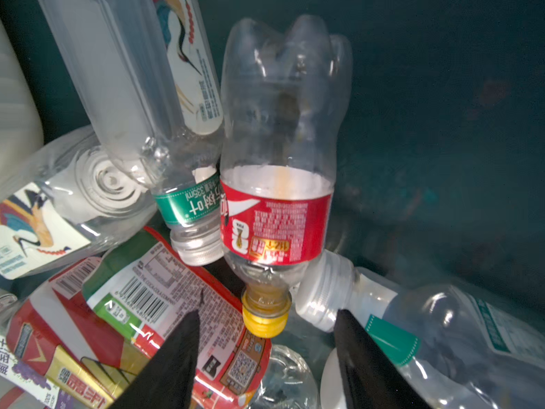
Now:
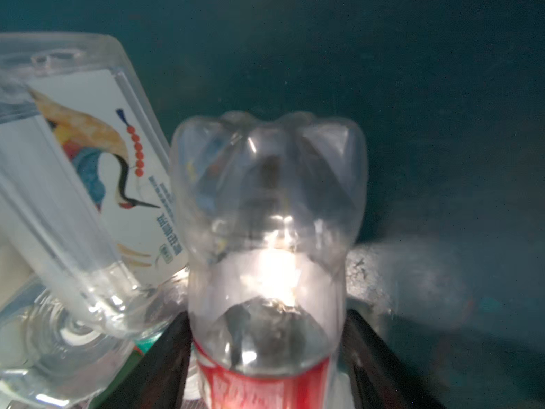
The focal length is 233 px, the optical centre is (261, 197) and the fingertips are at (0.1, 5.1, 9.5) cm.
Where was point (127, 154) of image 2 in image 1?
[185, 22]
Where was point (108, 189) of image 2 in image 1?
[173, 39]
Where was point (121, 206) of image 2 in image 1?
[179, 56]
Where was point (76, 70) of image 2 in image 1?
out of view
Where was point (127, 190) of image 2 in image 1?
[183, 48]
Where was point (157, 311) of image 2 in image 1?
[192, 160]
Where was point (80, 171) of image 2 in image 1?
[158, 14]
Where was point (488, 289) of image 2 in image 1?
[428, 186]
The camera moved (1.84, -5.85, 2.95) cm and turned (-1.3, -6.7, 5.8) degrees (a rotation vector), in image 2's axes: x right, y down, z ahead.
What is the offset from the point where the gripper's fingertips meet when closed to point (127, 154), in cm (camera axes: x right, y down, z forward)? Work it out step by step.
In image 1: (185, 22)
Lens distortion: small, but non-square pixels can throw off triangulation
Depth by eye ≈ 8.9 cm
Right of the camera = (x - centre x) × depth / focal length = (127 - 261) × 8.9 / 233 = -5.1 cm
Down from the camera = (y - centre y) × depth / focal length = (154 - 197) × 8.9 / 233 = -1.6 cm
Offset = (right, down, depth) - fingertips = (-5.1, -1.6, 8.9) - (0.1, 5.1, 9.5) = (-5.2, -6.7, -0.6) cm
Would the fingertips close on that exact spot? no
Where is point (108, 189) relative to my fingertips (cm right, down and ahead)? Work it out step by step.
In image 1: (173, 39)
Lens distortion: small, but non-square pixels can throw off triangulation
Depth by eye ≈ 8.4 cm
Right of the camera = (x - centre x) × depth / focal length = (108 - 261) × 8.4 / 233 = -5.5 cm
Down from the camera = (y - centre y) × depth / focal length = (189 - 197) × 8.4 / 233 = -0.3 cm
Offset = (right, down, depth) - fingertips = (-5.5, -0.3, 8.4) - (0.1, 5.1, 9.5) = (-5.6, -5.4, -1.1) cm
Would the fingertips close on that exact spot? no
